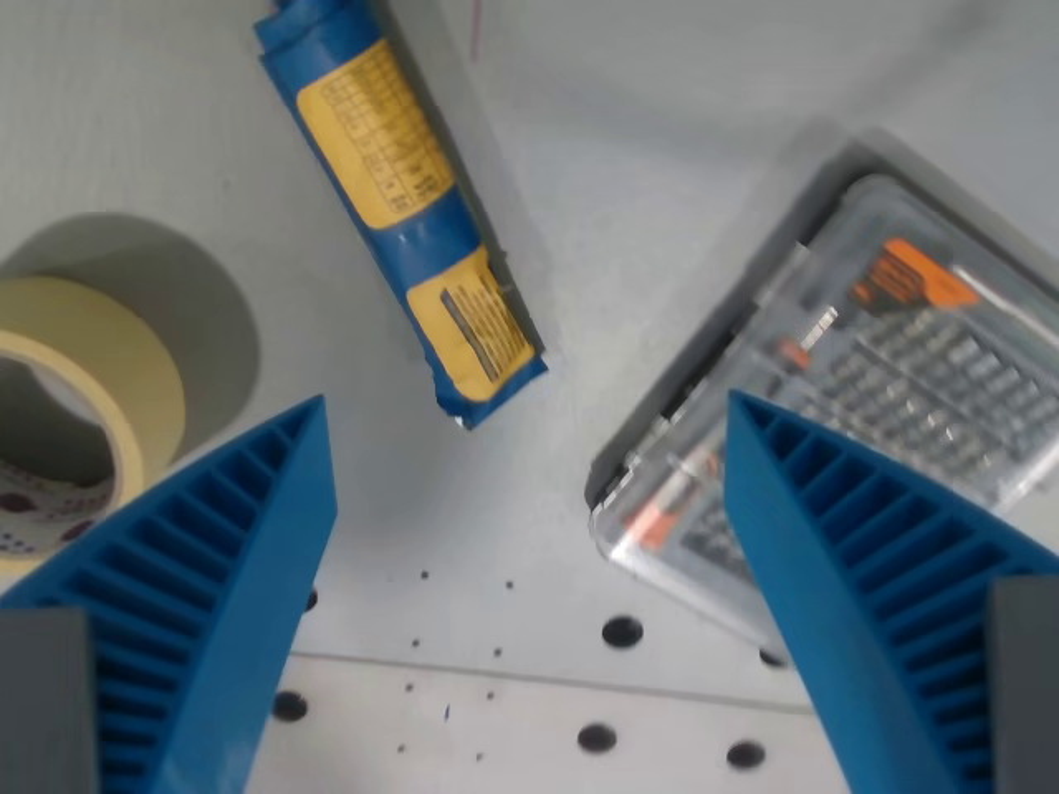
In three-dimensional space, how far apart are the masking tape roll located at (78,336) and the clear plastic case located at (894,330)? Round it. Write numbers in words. Twenty-eight centimetres
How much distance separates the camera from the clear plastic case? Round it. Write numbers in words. Thirty-five centimetres
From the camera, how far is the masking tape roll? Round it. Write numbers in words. Thirty-three centimetres
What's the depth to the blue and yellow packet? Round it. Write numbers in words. Thirty centimetres
